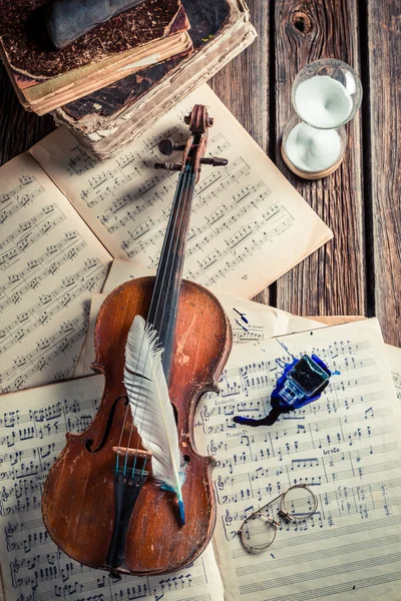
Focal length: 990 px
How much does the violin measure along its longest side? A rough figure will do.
538 mm
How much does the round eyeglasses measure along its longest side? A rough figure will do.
109 mm
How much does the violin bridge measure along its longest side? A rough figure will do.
44 mm
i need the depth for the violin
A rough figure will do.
1133 mm
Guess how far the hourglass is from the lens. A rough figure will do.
1256 mm
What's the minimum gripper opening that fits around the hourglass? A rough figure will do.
69 mm
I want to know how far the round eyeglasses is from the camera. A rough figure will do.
1230 mm
